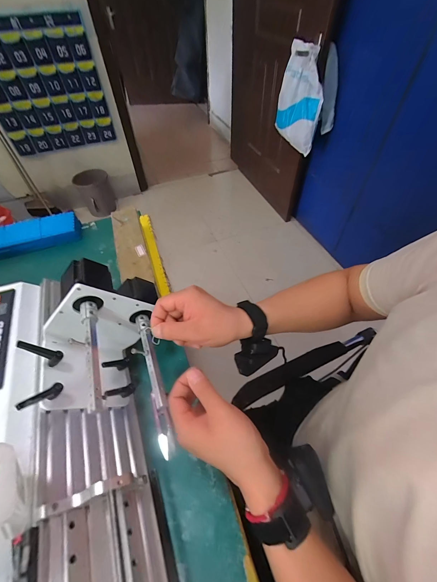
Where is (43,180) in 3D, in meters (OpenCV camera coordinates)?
(-1.139, -0.722, 1.650)

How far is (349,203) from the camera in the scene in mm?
1396

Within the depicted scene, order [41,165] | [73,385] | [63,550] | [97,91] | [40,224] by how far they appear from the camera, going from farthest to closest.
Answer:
[41,165] → [97,91] → [40,224] → [73,385] → [63,550]

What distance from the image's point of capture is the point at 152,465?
371 millimetres

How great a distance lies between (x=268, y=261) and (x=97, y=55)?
140.9 centimetres

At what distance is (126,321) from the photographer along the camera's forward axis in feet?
1.27

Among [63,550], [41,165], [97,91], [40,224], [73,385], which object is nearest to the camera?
[63,550]

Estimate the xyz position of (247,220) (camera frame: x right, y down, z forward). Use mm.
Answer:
(183, -454, 1645)

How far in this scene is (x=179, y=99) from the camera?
2282mm

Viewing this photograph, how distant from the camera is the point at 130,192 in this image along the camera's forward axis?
185.2cm

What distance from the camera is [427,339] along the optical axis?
0.757 feet

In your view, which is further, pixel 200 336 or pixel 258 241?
pixel 258 241

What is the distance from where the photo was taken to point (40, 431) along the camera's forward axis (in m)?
0.29

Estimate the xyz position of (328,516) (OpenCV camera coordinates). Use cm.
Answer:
(11.8, 24.1, 27.8)

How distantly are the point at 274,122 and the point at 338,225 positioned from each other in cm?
70.1

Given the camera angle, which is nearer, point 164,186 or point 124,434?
point 124,434

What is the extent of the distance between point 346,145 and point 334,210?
34.5cm

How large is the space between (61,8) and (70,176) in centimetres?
79.5

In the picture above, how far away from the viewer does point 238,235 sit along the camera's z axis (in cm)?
159.3

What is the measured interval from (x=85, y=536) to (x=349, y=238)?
1.75 metres

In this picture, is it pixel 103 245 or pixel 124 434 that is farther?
pixel 103 245

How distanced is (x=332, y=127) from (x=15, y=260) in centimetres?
130.8

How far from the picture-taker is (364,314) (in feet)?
1.40
